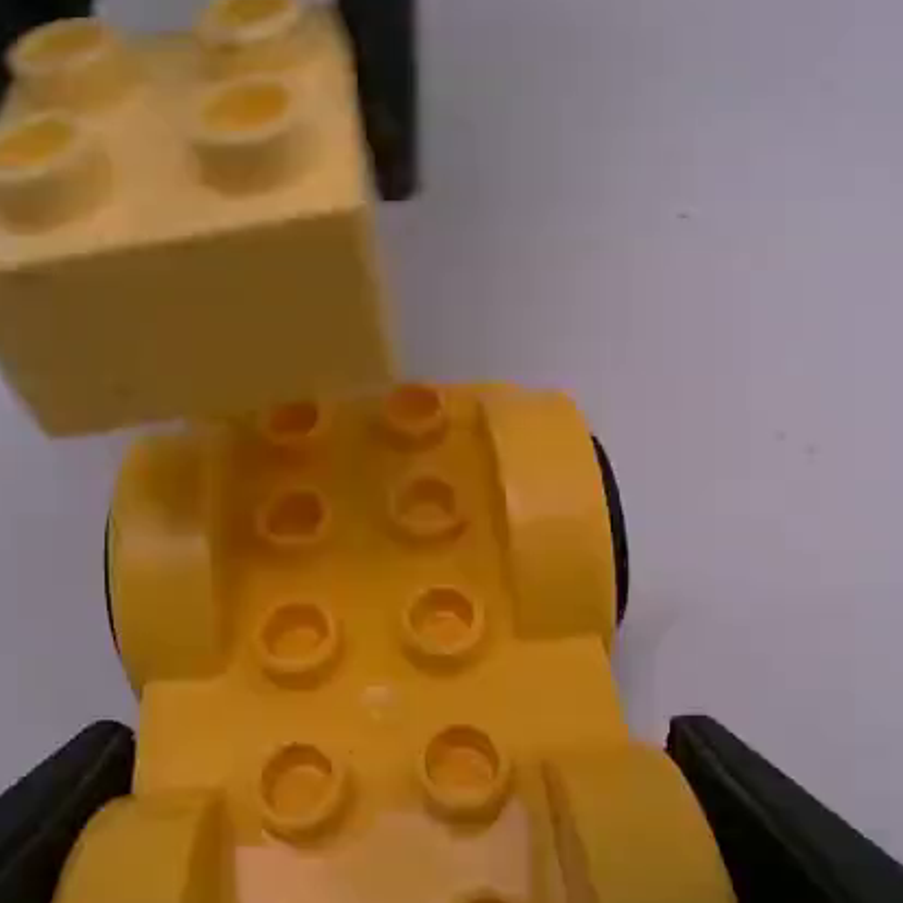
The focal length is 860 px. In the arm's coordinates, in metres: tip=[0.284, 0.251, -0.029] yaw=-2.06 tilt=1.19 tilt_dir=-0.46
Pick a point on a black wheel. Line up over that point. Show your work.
Black wheel: at (618, 542)
Spot straight below the gripper: (410, 768)
Error right in the image ≈ 0.025 m
Error up in the image ≈ 0.023 m
Image right, in the arm's axes = (cos(yaw), sin(yaw)) = (cos(-2.06), sin(-2.06)) = (-0.470, -0.883)
Image up, in the arm's axes = (-sin(yaw), cos(yaw)) = (0.883, -0.470)
Move = error right × image right + error up × image up = 0.025 × (-0.470, -0.883) + 0.023 × (0.883, -0.470) = (0.009, -0.033) m
Goal = tip + move = (0.284, 0.251) + (0.009, -0.033) = (0.293, 0.218) m
Distance to move = √(0.009² + (-0.033)²) = 0.034 m
Lined up before moving (within 0.02 m)? 0.034 ≥ 0.02, so no
